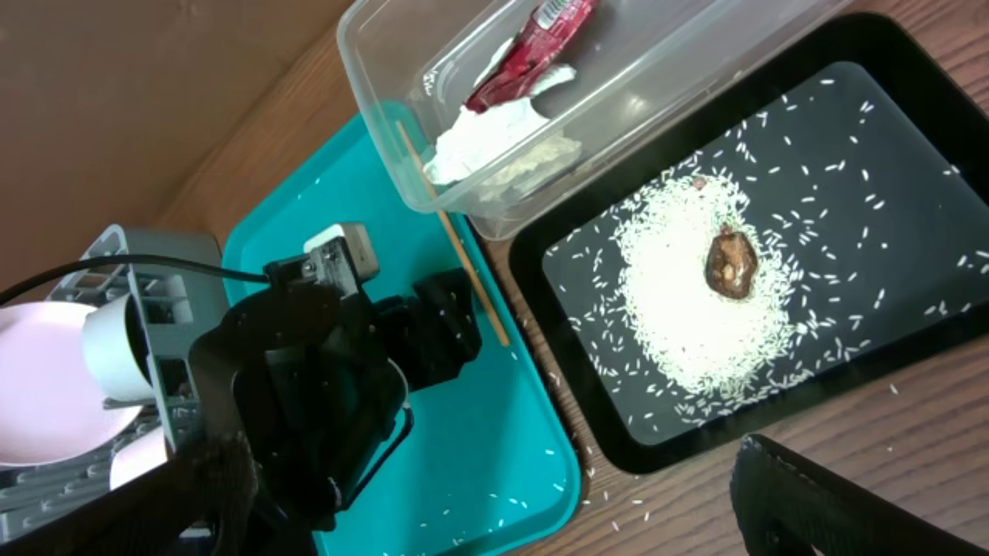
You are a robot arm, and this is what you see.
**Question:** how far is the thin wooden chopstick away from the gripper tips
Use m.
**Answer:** 0.312m

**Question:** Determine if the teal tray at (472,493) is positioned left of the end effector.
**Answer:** Yes

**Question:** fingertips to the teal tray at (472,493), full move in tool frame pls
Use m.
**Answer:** 0.016m left / 0.263m down / 0.229m forward

